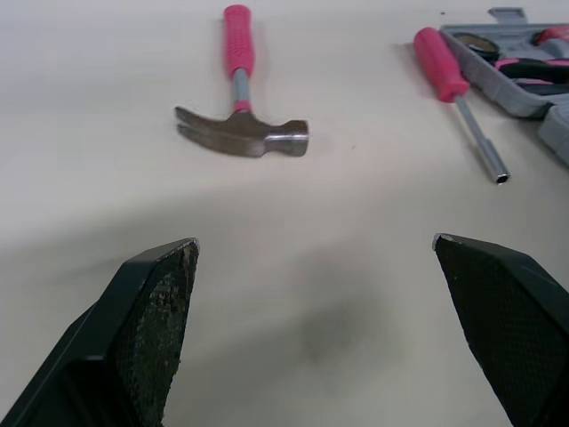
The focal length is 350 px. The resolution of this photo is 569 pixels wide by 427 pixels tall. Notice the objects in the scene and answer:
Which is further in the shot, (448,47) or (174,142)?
(448,47)

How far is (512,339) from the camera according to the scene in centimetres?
7.0

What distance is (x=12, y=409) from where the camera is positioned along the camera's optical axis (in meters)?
0.052

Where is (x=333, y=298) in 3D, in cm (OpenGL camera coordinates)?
(1.9, -3.5, -14.5)

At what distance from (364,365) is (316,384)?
0.063ft

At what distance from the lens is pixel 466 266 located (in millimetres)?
88

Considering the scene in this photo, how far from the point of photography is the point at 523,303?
6.6 cm

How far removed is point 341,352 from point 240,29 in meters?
0.244

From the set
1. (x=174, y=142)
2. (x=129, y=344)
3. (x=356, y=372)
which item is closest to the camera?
(x=129, y=344)

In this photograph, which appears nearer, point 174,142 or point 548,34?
point 174,142

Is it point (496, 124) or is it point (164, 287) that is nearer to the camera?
point (164, 287)

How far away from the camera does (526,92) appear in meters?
0.235

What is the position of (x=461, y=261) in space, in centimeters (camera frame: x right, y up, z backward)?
(4.5, -1.2, -9.0)

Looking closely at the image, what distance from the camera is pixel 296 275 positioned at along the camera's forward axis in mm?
150

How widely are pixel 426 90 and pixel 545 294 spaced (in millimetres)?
251

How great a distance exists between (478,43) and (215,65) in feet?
0.722

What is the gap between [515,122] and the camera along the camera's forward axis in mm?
263

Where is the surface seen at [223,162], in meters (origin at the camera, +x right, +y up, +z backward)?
(-0.037, 0.030, -0.202)

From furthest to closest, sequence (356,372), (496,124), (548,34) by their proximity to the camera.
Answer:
(548,34)
(496,124)
(356,372)

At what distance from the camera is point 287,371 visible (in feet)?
0.406

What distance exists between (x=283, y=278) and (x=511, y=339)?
0.092 m

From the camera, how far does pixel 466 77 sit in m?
0.276

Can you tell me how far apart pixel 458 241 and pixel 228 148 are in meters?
0.135
